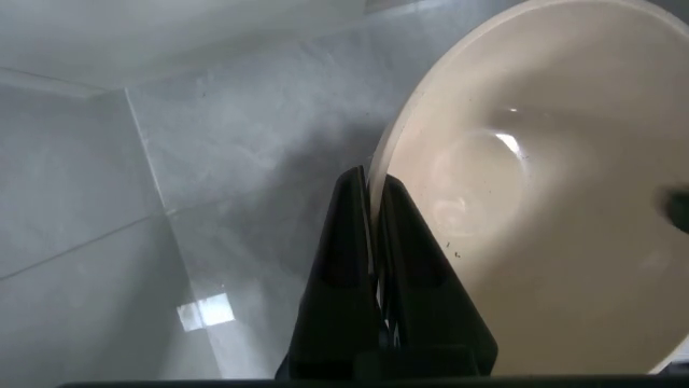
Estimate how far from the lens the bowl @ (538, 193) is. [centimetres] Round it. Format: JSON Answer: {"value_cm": 16}
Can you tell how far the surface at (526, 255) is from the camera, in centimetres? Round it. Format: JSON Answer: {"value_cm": 16}
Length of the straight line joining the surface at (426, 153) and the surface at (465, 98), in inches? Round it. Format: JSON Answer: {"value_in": 1}
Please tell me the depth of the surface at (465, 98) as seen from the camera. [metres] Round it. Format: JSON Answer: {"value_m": 0.14}
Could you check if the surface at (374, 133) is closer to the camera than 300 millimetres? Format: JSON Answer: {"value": false}
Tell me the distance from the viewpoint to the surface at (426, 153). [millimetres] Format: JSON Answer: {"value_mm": 155}
